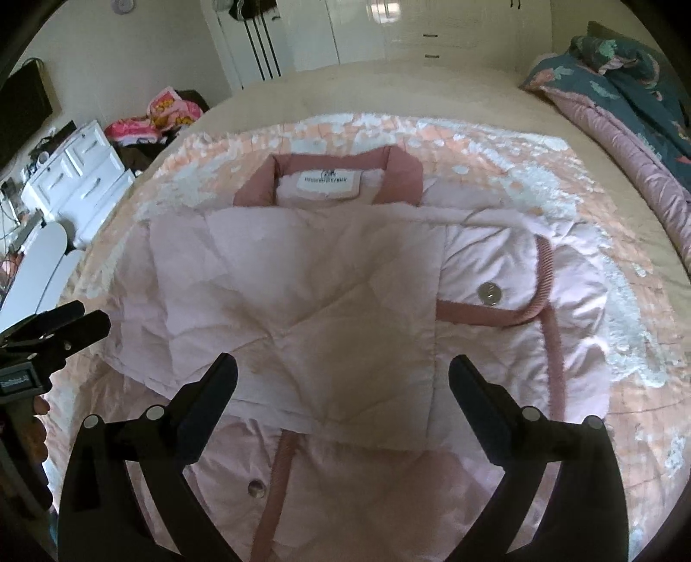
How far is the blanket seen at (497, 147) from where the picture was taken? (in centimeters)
35.3 cm

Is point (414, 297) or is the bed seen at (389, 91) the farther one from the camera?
the bed seen at (389, 91)

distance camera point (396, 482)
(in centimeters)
12.7 cm

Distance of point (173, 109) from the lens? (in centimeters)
133.8 cm

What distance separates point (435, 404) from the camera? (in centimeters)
12.3 cm

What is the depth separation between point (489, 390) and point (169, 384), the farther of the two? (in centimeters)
7.6 cm

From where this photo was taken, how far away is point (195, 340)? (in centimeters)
16.1 cm

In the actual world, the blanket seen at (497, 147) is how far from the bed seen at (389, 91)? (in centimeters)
43.6 cm

